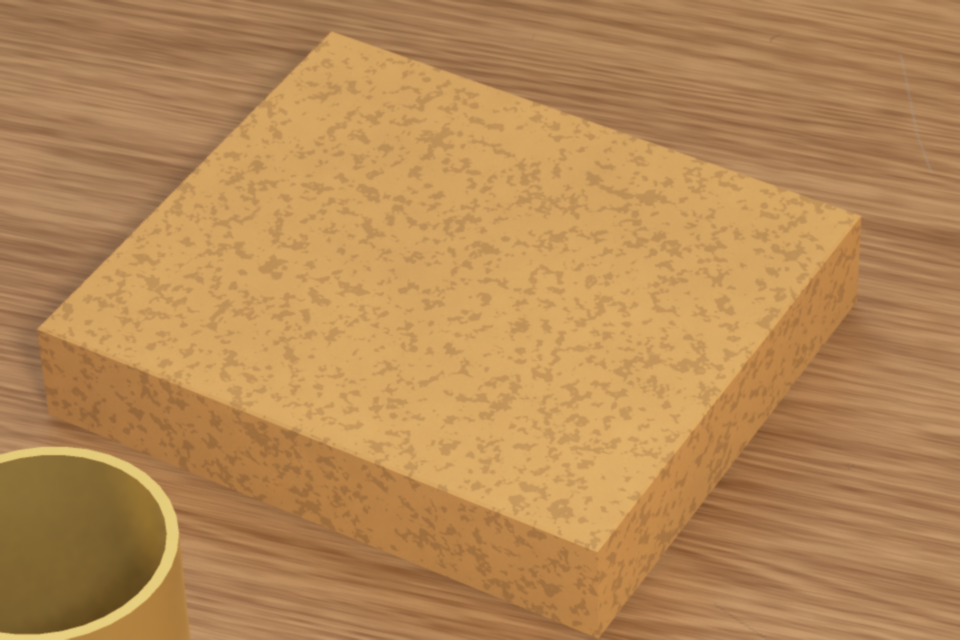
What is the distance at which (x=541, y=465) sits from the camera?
1053 mm

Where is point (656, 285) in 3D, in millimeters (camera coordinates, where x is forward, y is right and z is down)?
(1107, 51, -10)

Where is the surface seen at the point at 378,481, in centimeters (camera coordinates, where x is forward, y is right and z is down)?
(106.1, -2.8, 4.4)

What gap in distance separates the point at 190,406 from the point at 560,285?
0.11m

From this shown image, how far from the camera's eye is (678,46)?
1.25 meters

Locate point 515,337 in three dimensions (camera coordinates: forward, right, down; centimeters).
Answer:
(109.2, 1.0, 0.5)

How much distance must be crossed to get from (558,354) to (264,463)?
0.288ft

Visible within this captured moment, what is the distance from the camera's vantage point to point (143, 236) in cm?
112.9

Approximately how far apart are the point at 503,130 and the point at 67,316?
0.15 metres

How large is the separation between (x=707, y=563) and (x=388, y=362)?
106mm

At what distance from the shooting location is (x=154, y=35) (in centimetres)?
125.7

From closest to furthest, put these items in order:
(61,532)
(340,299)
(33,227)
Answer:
(61,532), (340,299), (33,227)

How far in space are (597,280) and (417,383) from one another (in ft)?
0.22

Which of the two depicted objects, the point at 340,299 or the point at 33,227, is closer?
the point at 340,299

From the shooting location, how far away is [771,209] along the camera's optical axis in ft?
3.71

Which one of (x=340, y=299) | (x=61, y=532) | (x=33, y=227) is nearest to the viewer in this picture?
(x=61, y=532)

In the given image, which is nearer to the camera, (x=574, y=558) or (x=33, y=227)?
(x=574, y=558)

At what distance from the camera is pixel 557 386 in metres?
1.08

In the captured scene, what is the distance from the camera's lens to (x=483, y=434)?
1.06 meters

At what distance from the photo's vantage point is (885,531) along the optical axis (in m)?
1.08

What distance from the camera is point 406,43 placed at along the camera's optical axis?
4.103 feet

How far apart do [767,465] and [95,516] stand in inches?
8.04

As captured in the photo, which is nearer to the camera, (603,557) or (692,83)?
(603,557)
